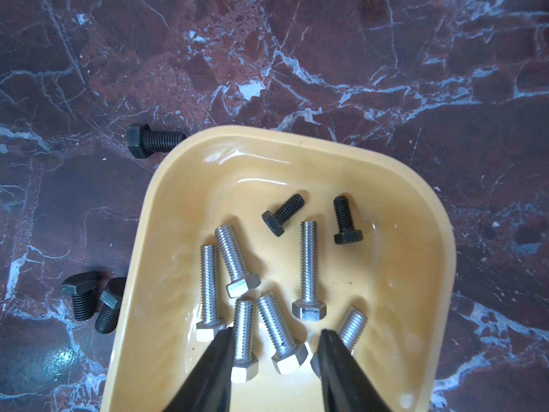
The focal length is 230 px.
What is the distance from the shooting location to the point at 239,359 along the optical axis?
0.168m

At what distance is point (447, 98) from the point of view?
175 millimetres

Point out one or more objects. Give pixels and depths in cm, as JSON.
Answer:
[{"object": "red-brown marble tabletop", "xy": [488, 124], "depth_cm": 17.2}, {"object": "yellow storage box", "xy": [417, 285], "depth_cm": 12.7}]

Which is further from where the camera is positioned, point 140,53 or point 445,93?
point 140,53

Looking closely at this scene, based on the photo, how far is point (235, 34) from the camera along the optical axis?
0.196 m

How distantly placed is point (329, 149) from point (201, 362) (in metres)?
0.100

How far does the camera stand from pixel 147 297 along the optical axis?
141 mm

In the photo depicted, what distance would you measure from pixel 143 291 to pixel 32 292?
6.47 inches

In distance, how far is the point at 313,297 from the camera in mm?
166

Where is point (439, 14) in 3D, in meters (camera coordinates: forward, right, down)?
(0.177, 0.126, -0.136)

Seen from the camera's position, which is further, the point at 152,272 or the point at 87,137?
the point at 87,137

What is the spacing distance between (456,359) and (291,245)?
144mm

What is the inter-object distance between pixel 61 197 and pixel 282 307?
0.217 meters

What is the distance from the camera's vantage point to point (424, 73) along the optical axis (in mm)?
178

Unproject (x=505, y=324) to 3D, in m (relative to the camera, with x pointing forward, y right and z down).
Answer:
(0.167, 0.168, 0.080)

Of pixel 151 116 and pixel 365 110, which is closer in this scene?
pixel 365 110

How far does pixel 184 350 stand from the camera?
187 millimetres

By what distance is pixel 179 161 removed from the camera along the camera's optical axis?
13.0cm
